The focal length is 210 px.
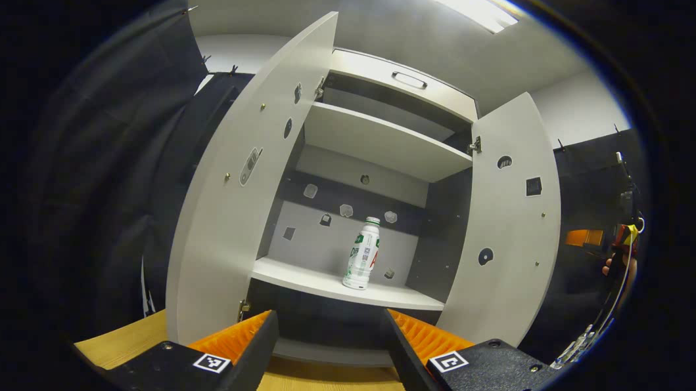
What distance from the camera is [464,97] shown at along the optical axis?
0.59m

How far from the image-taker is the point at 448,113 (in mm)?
589

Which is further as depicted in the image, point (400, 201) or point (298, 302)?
point (400, 201)

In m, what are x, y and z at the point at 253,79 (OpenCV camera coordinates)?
(-0.097, -0.145, 0.177)

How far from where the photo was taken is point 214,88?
886mm

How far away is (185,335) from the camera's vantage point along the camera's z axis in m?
0.12

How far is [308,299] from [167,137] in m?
1.04

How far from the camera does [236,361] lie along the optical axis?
59mm

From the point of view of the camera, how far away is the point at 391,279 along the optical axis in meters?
0.71

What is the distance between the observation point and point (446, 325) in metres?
0.38

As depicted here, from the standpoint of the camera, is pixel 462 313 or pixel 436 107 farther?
pixel 436 107

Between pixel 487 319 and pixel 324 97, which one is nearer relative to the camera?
pixel 487 319

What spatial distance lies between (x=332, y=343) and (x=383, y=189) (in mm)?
603

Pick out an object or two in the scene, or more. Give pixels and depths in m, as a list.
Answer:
- drawer (399, 84): 0.551 m
- white bottle (362, 254): 0.499 m

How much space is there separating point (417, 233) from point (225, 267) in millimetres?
680

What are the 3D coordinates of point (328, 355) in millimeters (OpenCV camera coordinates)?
(-37, 441, 370)

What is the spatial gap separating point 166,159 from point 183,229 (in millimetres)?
945

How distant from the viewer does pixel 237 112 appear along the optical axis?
0.541ft
